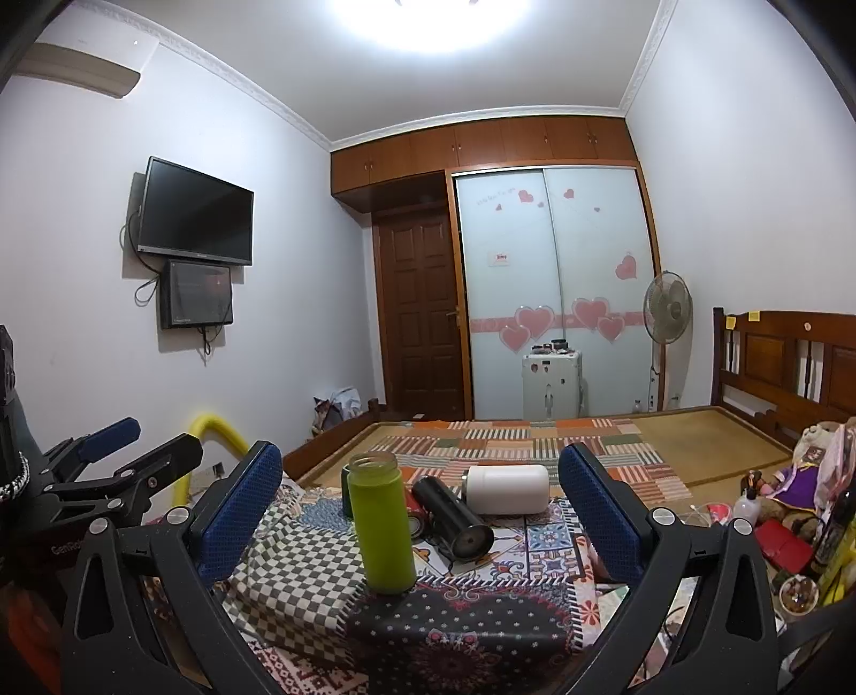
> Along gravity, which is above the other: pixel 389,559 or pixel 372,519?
Pixel 372,519
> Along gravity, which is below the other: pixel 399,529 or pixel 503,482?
Pixel 503,482
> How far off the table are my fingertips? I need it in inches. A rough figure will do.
~10 inches
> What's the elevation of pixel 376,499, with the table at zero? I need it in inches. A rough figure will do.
~6 inches
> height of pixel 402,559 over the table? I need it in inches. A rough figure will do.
~2 inches
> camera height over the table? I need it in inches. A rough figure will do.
~12 inches
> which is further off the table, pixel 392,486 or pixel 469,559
Pixel 392,486
